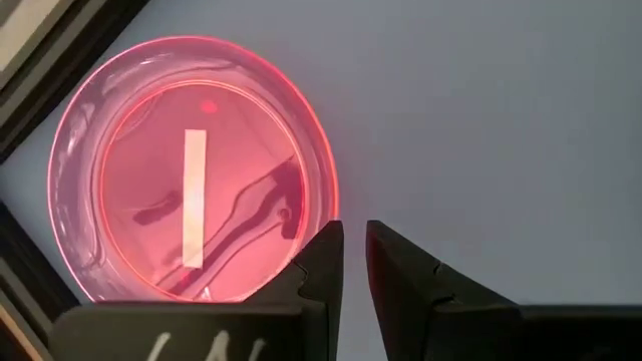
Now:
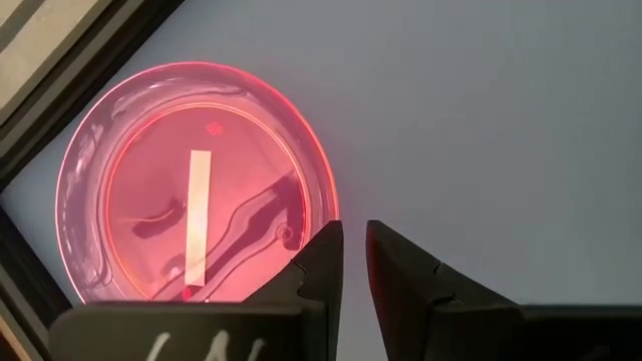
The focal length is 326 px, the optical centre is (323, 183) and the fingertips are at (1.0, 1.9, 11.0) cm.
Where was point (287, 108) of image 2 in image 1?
[286, 87]
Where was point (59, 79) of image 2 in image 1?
[48, 53]
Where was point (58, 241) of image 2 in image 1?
[52, 222]
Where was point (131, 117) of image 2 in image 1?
[123, 96]
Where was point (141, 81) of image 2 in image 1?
[133, 57]
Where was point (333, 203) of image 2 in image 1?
[334, 191]
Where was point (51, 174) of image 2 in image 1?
[44, 153]
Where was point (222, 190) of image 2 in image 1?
[218, 173]
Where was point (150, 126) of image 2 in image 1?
[143, 105]
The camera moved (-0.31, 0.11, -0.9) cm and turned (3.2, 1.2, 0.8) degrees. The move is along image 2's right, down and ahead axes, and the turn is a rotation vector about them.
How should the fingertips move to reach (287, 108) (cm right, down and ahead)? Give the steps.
Match in image 1: (286, 87)
Lens distortion: small
With the camera's turn undone = (286, 87) rotated by (-3.2, -1.2, -0.8) degrees = (278, 107)
Disparity in x = 278 - 287 = -9 px, too small to triangulate
Estimated depth ≈ 16.6 cm
Right of the camera = (x - centre x) * depth / focal length = (287 - 323) * 16.6 / 326 = -1.8 cm
Down from the camera = (y - centre y) * depth / focal length = (108 - 183) * 16.6 / 326 = -3.8 cm
Offset = (right, down, depth) - fingertips = (-1.8, -3.8, 16.6) - (1.0, 1.9, 11.0) = (-2.8, -5.7, 5.6) cm
Would the fingertips close on that exact spot? no
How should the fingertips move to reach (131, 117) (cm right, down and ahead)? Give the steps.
Match in image 1: (123, 96)
Lens distortion: small
With the camera's turn undone = (123, 96) rotated by (-3.2, -1.2, -0.8) degrees = (115, 117)
Disparity in x = 115 - 131 = -16 px
Pixels from centre = 115 - 323 = -208 px
Depth = (focal length * move right - pixels from centre * move ahead) / disparity = (326 * (-0.31) - (-208) * (-0.9)) / (-16) = (-101.06 - 187.2) / (-16) = -288.26 / (-16) = 18.0 cm
Right of the camera = (x - centre x) * depth / focal length = (131 - 323) * 18.0 / 326 = -10.6 cm
Down from the camera = (y - centre y) * depth / focal length = (117 - 183) * 18.0 / 326 = -3.6 cm
Offset = (right, down, depth) - fingertips = (-10.6, -3.6, 18.0) - (1.0, 1.9, 11.0) = (-11.6, -5.5, 7.0) cm
Would the fingertips close on that exact spot? no
